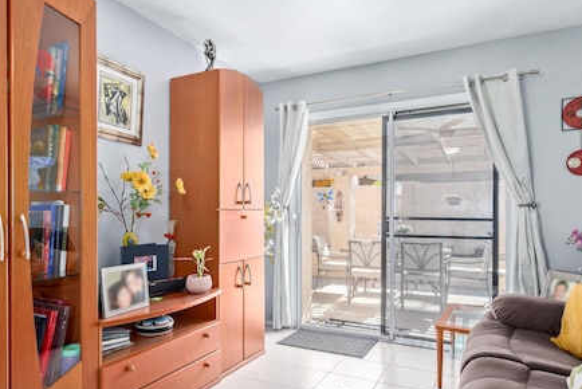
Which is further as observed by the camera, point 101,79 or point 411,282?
point 411,282

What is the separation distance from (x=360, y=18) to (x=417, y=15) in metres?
0.41

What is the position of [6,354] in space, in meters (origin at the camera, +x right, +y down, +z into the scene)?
(-1.10, 0.62, 1.48)

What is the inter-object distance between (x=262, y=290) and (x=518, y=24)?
2.87 metres

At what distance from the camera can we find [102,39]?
255 cm

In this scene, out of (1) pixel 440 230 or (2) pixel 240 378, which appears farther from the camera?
(1) pixel 440 230

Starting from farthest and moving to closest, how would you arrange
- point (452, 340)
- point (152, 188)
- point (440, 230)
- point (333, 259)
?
point (333, 259), point (440, 230), point (452, 340), point (152, 188)

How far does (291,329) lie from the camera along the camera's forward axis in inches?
158

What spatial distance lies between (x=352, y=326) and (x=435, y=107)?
2272 mm

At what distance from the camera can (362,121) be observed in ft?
13.1

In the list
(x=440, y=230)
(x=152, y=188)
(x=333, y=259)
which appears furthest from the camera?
(x=333, y=259)

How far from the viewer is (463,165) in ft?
11.6

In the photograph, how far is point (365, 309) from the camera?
166 inches

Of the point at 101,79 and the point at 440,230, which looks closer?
the point at 101,79

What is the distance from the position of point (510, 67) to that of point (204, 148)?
251 cm

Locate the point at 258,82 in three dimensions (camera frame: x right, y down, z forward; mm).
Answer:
(-358, -1204, 4296)

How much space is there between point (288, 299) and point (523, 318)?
222cm

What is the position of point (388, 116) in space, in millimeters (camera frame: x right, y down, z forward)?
(917, -738, 3790)

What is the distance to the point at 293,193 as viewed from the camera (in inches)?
160

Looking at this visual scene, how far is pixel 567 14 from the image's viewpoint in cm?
289

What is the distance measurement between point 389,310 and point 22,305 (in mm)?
3039

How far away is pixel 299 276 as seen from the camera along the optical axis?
411 centimetres

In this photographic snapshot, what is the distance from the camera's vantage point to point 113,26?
2.62 metres
